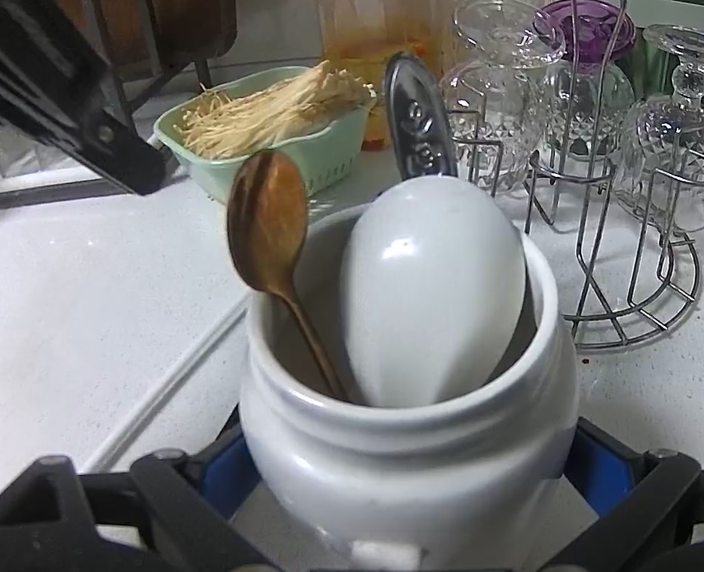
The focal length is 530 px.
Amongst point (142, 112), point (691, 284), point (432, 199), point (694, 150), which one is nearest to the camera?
point (432, 199)

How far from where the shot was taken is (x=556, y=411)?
0.095 meters

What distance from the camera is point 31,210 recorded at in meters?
0.431

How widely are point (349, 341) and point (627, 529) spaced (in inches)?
2.58

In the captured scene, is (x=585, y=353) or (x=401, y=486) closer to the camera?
(x=401, y=486)

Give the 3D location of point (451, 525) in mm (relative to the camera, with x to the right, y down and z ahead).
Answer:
(18, 44, 89)

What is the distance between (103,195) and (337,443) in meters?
0.411

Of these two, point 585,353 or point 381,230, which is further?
point 585,353

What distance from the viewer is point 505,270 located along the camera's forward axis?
0.334 ft

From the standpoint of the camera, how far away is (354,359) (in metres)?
0.107

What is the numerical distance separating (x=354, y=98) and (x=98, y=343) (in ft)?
0.707

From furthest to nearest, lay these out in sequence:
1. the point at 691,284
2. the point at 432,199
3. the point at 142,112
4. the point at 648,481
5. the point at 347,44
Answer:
the point at 142,112
the point at 347,44
the point at 691,284
the point at 432,199
the point at 648,481

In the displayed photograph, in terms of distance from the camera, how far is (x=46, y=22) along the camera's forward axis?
0.100m

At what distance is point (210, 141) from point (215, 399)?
0.632 ft

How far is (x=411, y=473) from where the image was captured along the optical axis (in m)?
0.087

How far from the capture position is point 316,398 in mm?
86

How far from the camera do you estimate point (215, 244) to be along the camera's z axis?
342 mm

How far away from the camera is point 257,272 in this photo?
0.102m

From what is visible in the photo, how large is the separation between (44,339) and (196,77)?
33.3 centimetres

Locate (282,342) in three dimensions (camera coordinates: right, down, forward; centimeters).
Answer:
(-1.4, 1.1, 10.5)

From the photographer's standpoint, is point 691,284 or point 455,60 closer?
point 691,284

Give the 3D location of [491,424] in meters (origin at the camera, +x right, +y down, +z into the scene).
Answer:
(0.024, 0.024, 0.086)

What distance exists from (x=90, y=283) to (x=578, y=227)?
323 mm
